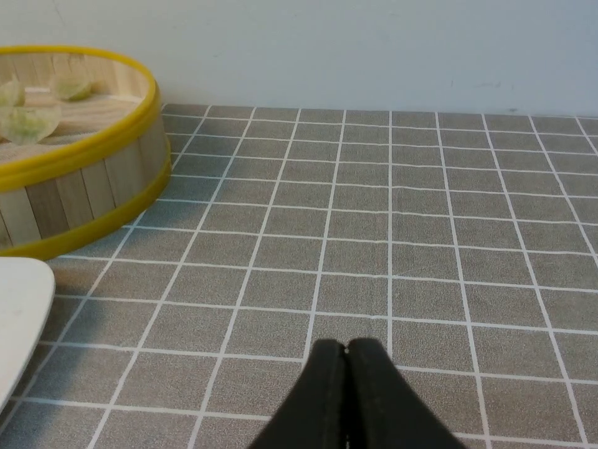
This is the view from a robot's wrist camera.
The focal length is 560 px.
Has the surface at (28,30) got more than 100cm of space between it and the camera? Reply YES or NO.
NO

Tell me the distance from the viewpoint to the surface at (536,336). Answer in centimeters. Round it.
31cm

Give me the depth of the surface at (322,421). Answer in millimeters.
82mm

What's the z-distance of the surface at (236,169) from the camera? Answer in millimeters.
493mm

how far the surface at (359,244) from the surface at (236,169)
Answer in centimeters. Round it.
15cm

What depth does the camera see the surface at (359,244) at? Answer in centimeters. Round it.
40cm

